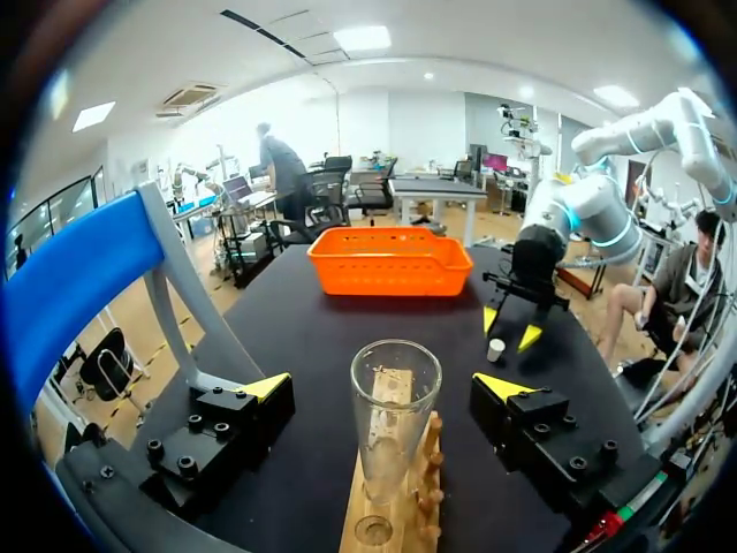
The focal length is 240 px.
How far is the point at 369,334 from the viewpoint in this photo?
0.368m

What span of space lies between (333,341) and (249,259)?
92.89 inches

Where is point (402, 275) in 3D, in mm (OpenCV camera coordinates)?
(38, -21, 420)

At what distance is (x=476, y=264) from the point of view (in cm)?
55.8

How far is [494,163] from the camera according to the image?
163.76 inches

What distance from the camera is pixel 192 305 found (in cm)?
16.7

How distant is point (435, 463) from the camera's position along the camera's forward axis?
5.91 inches

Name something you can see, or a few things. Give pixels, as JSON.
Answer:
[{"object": "clear glass tube", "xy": [395, 409]}]

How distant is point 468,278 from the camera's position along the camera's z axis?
1.650 feet

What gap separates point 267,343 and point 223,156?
290.5 centimetres

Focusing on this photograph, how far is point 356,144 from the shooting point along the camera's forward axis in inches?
172.72

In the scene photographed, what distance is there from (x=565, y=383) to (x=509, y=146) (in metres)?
5.665

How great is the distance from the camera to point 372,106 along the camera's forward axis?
3.953 metres

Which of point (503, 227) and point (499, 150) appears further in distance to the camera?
point (499, 150)

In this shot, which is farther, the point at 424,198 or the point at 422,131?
the point at 422,131

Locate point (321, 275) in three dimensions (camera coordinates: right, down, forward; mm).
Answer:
(-105, -22, 434)

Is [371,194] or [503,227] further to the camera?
[503,227]

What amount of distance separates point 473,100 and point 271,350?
18.564 feet
